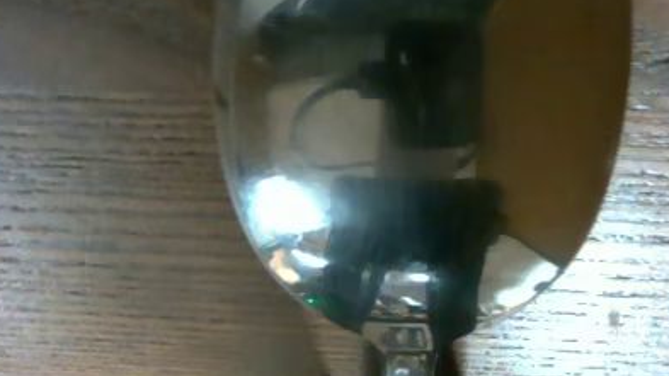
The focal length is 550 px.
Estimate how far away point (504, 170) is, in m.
0.068
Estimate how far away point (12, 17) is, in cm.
6.7
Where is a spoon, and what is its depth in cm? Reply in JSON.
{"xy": [424, 36], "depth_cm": 6.2}
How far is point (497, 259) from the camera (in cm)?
7.2
